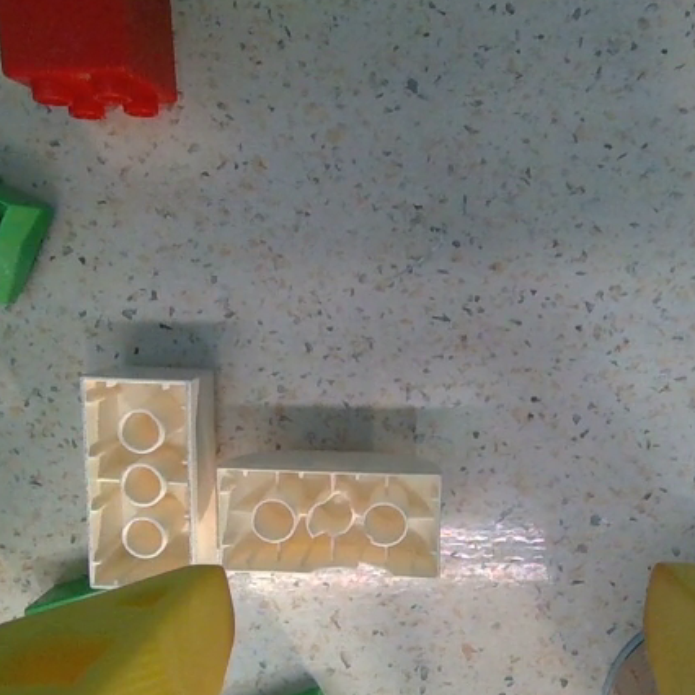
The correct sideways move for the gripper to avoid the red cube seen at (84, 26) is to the right.
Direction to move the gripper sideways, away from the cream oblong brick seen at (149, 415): right.
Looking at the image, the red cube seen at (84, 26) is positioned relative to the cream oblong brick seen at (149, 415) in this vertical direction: up.
